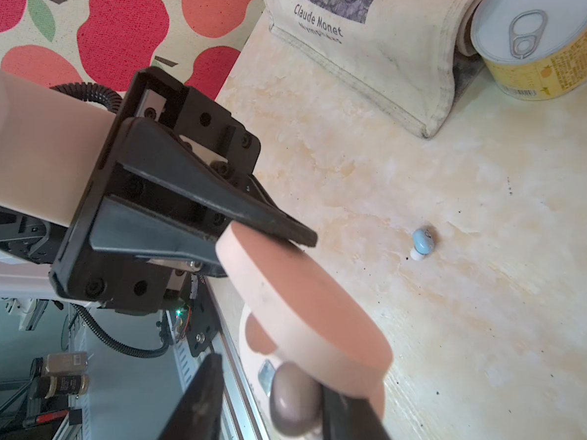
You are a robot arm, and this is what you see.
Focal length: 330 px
Operator: From the hand camera, give the yellow can's vertical offset from the gripper centerline.
Robot: 74 mm up.
Operator: How far forward of the tool tip is the yellow can, along the tool axis?
Robot: 186 mm.
Operator: what's the side-to-side gap from the fingers to the yellow can
Robot: 185 mm to the right.
